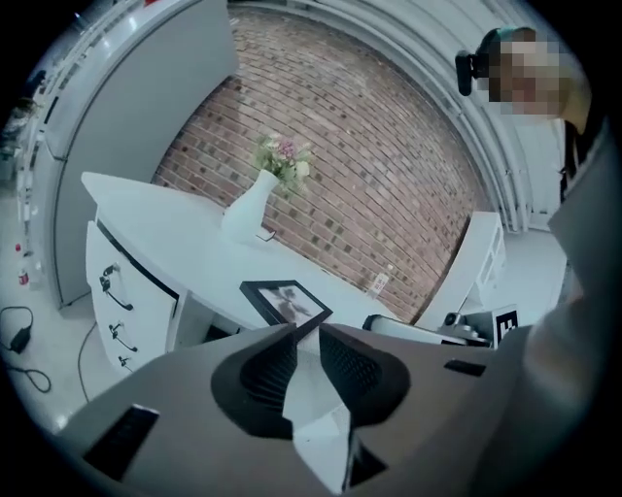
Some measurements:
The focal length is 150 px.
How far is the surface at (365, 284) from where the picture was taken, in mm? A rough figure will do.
Around 918 millimeters
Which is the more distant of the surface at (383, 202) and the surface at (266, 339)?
The surface at (383, 202)
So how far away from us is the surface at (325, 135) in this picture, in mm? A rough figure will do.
Around 698 millimeters
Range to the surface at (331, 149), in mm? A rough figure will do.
Around 719 millimeters
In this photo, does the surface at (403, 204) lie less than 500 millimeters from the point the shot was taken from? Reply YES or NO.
NO
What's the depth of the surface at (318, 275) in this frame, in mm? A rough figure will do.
Around 592 millimeters
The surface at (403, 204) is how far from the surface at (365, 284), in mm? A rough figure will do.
Around 595 millimeters
